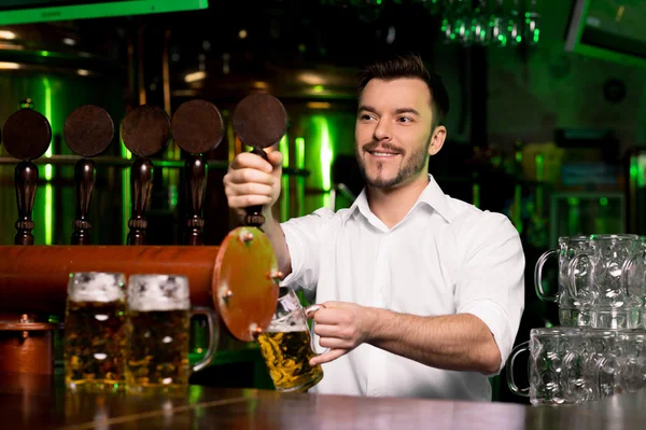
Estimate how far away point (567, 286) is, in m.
2.109
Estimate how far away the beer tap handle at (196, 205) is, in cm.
163.9
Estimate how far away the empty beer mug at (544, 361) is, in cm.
199.6
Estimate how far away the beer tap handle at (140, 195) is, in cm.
168.0
